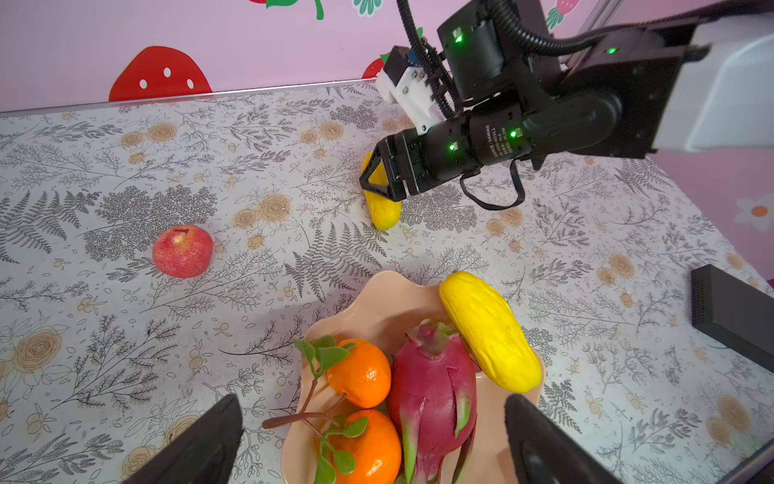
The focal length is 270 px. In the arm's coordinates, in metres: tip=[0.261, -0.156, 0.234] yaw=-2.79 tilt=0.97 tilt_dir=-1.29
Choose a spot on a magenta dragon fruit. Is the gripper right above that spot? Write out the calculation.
Magenta dragon fruit: pixel (431, 399)
Going straight down, the gripper lands at: (355, 409)
Offset right in the picture ≈ 0.062 m
Offset up in the picture ≈ 0.006 m
Picture right, in the arm's axes = (cos(yaw), sin(yaw)) = (cos(-2.79), sin(-2.79)) = (-0.939, -0.344)
Picture up, in the arm's axes = (-sin(yaw), cos(yaw)) = (0.344, -0.939)
Move = offset right × picture right + offset up × picture up = 0.062 × (-0.939, -0.344) + 0.006 × (0.344, -0.939) = (-0.056, -0.027) m
New position = tip + move = (0.261, -0.156) + (-0.056, -0.027) = (0.205, -0.183) m
Length of the move = √((-0.056)² + (-0.027)²) = 0.062 m
Lined up (within 0.02 m)? 0.062 ≥ 0.02, so no
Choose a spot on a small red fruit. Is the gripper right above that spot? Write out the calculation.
Small red fruit: pixel (184, 244)
Going straight down, the gripper lands at: (355, 409)
Offset right in the picture ≈ -0.192 m
Offset up in the picture ≈ 0.151 m
Picture right, in the arm's axes = (cos(yaw), sin(yaw)) = (cos(-2.79), sin(-2.79)) = (-0.939, -0.344)
Picture up, in the arm's axes = (-sin(yaw), cos(yaw)) = (0.344, -0.939)
Move = offset right × picture right + offset up × picture up = -0.192 × (-0.939, -0.344) + 0.151 × (0.344, -0.939) = (0.232, -0.076) m
New position = tip + move = (0.261, -0.156) + (0.232, -0.076) = (0.493, -0.232) m
Length of the move = √(0.232² + (-0.076)²) = 0.244 m
Lined up (within 0.02 m)? 0.244 ≥ 0.02, so no
